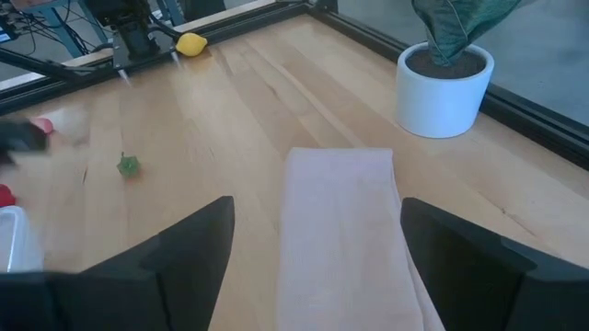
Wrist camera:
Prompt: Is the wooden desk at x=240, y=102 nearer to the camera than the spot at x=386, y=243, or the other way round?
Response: the spot at x=386, y=243

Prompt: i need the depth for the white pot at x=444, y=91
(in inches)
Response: roughly 11.7 in

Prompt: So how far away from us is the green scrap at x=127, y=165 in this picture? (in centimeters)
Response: roughly 37.8 cm

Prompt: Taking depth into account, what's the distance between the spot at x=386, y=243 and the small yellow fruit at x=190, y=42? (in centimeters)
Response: roughly 54.5 cm

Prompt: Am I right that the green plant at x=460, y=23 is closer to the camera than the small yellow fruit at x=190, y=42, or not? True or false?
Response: true

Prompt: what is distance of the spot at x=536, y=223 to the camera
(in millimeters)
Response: roughly 251 mm

